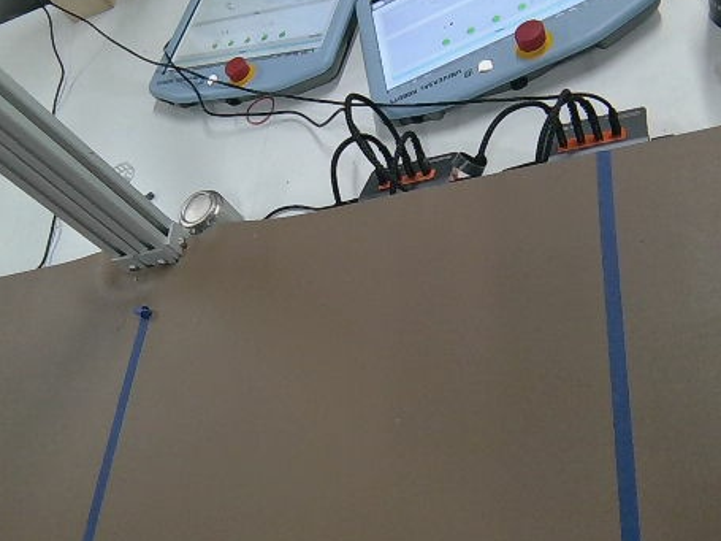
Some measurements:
> Compared with the spot at (354, 168), is the spot at (124, 229) closer to the camera? Write 1 for yes and 0 for no.
1
> Estimate the camera's range to the spot at (488, 427). (in meters) Number only.
0.465
> So how far away from us is the spot at (211, 230) in this picture? (in meters) Number only.
0.674
